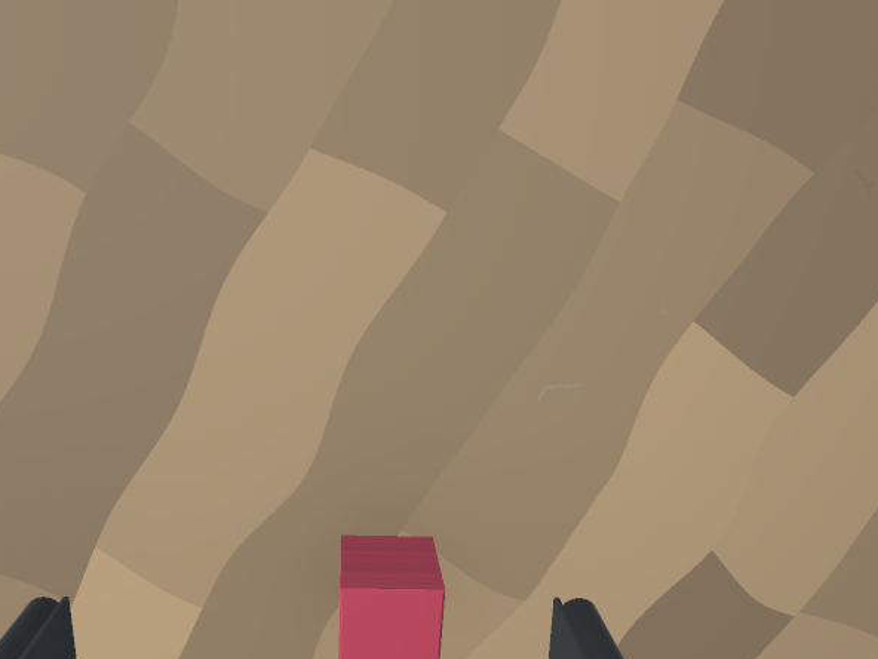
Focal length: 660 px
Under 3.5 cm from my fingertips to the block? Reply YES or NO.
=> YES
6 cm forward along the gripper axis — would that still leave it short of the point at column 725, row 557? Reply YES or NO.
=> NO
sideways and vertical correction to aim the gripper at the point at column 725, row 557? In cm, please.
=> right: 9.9 cm and up: 0.1 cm
